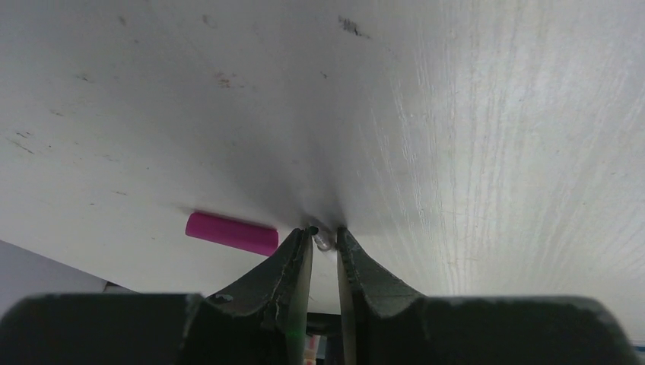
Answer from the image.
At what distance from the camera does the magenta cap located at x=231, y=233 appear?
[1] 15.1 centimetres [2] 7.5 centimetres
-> 1
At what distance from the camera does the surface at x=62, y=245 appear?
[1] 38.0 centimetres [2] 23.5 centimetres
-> 2
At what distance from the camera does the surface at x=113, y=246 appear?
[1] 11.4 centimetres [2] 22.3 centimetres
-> 2
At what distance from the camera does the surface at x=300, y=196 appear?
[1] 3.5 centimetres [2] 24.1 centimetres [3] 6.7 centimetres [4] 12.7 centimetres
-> 4
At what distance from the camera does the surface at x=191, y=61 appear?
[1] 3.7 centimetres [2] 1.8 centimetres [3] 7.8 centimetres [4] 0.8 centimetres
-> 3
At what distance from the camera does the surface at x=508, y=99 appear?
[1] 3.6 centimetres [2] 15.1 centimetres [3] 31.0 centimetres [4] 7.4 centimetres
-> 4
